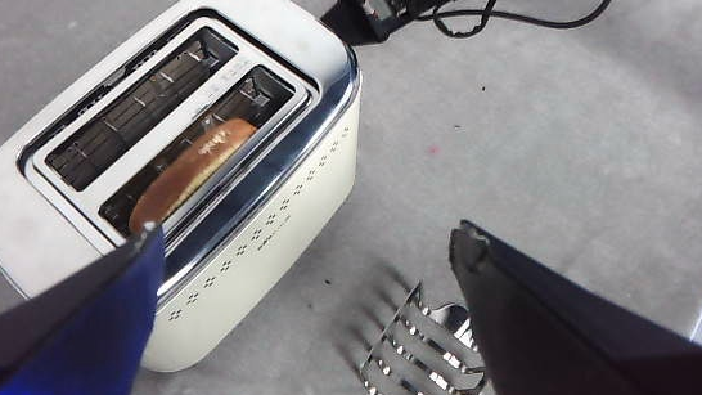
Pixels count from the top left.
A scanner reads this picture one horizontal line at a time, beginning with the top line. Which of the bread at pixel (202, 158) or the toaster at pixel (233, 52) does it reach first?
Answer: the toaster
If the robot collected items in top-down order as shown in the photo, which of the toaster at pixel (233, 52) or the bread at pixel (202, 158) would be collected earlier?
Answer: the toaster
